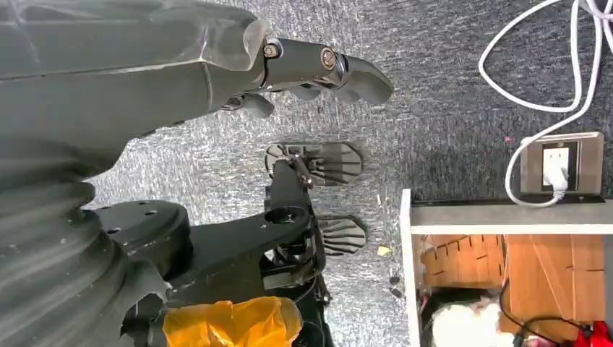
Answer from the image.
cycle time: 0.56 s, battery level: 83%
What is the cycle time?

The cycle time is 0.56 s.

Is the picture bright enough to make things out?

Yes, the scene is brightly lit, though the picture looks a bit grainy and soft.

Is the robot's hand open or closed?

The hand at the top looks open, with its fingers stretched out and nothing held in them.

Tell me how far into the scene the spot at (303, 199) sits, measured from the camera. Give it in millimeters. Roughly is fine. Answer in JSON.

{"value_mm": 424}

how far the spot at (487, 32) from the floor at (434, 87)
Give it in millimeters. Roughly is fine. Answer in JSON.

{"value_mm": 123}

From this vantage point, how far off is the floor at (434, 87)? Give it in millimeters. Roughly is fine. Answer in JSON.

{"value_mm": 599}

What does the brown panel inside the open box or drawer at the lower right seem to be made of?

It looks like wood or cardboard.

